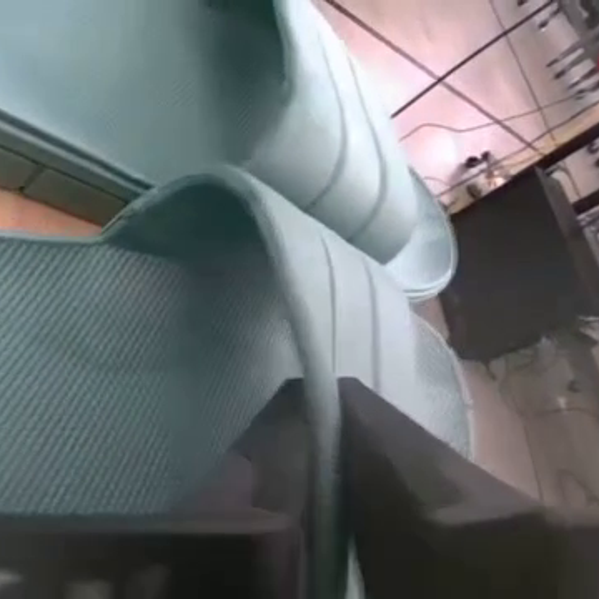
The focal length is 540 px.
(1) Holding the gripper still, which way must the grey slide seen at x=2, y=373 be shifted, left or right as the camera sees it, to end up at the gripper?
A: right B: left
Solution: A
(2) Cropping slivers off the image's lower edge, which object is lost sooner, the grey slide seen at x=2, y=373 or the teal slide seen at x=80, y=99?
A: the grey slide B: the teal slide
Solution: A
(3) Which way, left or right, should the grey slide seen at x=2, y=373 be pushed, as seen from the camera, to bring it to the middle of the picture?
A: right B: left
Solution: A
